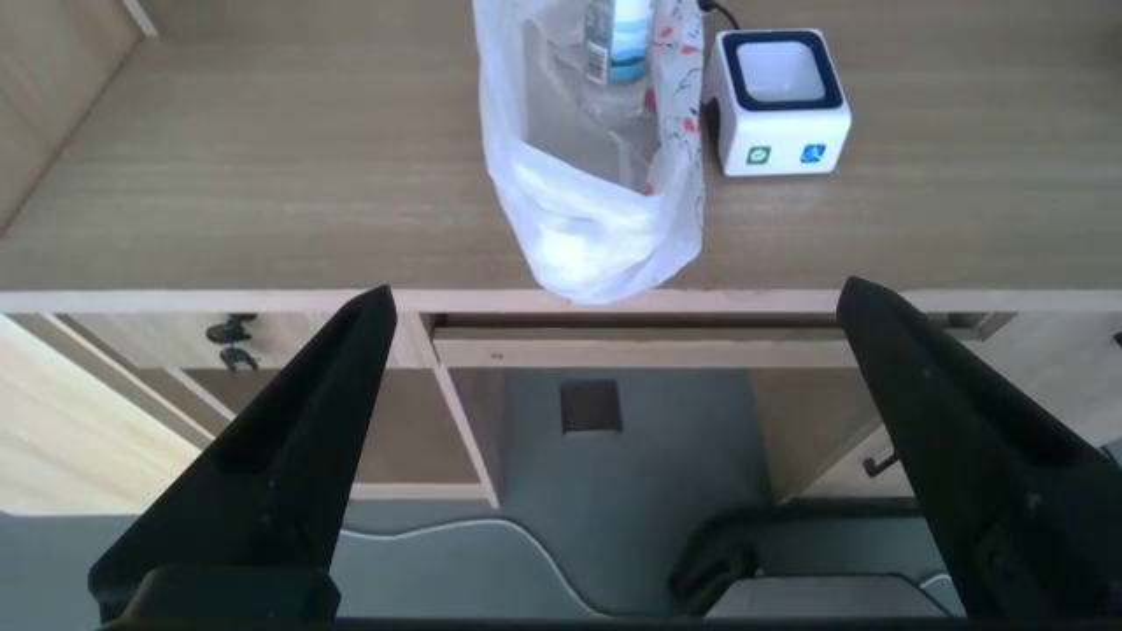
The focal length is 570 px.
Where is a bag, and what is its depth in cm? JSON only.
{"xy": [596, 193], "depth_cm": 32.0}
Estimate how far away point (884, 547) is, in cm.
99.1
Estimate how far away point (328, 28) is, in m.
0.600
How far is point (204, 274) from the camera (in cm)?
41.9
